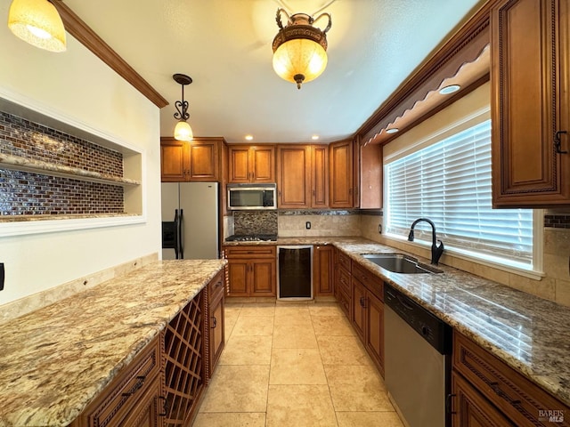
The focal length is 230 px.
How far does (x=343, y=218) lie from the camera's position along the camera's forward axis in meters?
4.04

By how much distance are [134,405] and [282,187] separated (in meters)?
3.08

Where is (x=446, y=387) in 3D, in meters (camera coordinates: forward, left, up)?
(1.10, -0.77, -0.83)

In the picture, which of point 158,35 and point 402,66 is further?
point 402,66

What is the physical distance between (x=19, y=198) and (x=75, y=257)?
1.31 ft

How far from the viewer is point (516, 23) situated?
40.6 inches

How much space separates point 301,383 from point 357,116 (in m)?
2.73

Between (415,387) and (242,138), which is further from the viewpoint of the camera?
(242,138)

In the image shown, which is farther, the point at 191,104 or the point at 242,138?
the point at 242,138

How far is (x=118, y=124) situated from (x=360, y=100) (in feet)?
6.91

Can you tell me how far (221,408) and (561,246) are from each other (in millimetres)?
2288

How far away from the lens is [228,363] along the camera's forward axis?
6.95 feet

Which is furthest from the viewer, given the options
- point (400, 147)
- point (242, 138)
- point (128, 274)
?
point (242, 138)

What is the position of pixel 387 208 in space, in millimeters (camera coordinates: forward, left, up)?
(3197, -1431, 68)

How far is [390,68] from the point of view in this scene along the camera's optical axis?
5.76 feet

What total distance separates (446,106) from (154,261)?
2897mm

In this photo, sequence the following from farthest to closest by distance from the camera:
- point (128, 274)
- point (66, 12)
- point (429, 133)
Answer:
1. point (429, 133)
2. point (128, 274)
3. point (66, 12)

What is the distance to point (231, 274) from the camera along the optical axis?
3.41 meters

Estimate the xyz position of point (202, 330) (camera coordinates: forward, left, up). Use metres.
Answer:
(1.69, 0.60, -0.86)

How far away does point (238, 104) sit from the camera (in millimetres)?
2324

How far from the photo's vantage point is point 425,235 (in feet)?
7.73

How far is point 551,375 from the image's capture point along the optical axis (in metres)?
0.68

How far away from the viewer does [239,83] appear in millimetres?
1917
